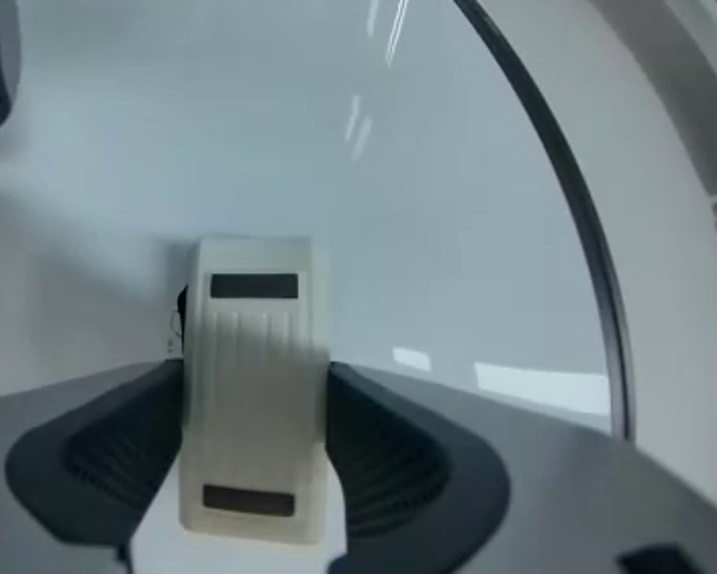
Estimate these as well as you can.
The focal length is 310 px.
Estimate, in the real 3D scene, the distance from the spot at <3, 291> to the spot at <309, 472>. Answer in centimeters. Round it. Reply in plain English.
Going straight from the spot at <3, 291> to the spot at <309, 472> covers 21 cm.
the spot at <309, 472> vs the spot at <223, 203>, which is further away
Reply in plain English.
Of the two, the spot at <309, 472> and the spot at <223, 203>, the farther is the spot at <223, 203>.
Not the pixel distance, the real one: how far is the spot at <223, 203> from the spot at <39, 327> (centimeters)? Round it. Reply in plain English.
The distance separating the spot at <223, 203> and the spot at <39, 327> is roughly 14 cm.
Which lies at a shorter distance from the camera: the spot at <315, 11> or the spot at <3, 291>? Reply in plain English.
Looking at the spot at <315, 11> and the spot at <3, 291>, the camera sits closer to the spot at <3, 291>.
ok so the spot at <152, 401> and the spot at <317, 164>, which one is further away from the camera in this shot
Reply in plain English.
Checking the spot at <152, 401> against the spot at <317, 164>, the farther from the camera turns out to be the spot at <317, 164>.
What's the camera's distance to the spot at <39, 327> (centimeters)? Round it. Reply in plain English.
The estimated depth of the spot at <39, 327> from the camera is 12 cm.
Measure how far the spot at <315, 11> and the spot at <317, 164> are from each other. Answer in centimeters. Round it. Reply in plain English.
Measured point to point, the spot at <315, 11> and the spot at <317, 164> are 14 cm apart.
